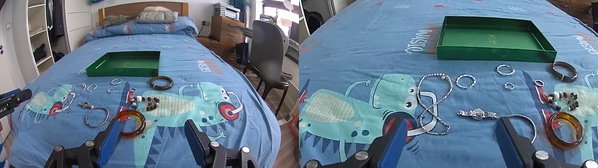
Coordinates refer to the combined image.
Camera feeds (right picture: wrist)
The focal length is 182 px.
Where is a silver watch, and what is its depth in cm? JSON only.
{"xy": [477, 114], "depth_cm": 30.2}
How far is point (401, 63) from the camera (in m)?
0.42
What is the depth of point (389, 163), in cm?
7.7
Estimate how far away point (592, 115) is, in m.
0.28
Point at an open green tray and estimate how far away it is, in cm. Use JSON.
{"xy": [496, 53], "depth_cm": 41.1}
